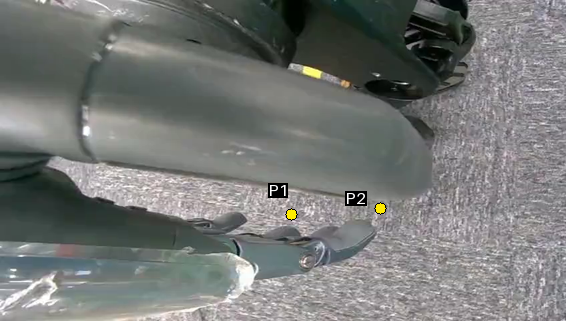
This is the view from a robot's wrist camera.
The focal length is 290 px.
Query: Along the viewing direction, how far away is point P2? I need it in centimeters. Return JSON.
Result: {"value_cm": 37.9}
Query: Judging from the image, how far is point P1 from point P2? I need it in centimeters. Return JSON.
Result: {"value_cm": 12.0}
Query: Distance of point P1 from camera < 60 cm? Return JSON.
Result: {"value": true}
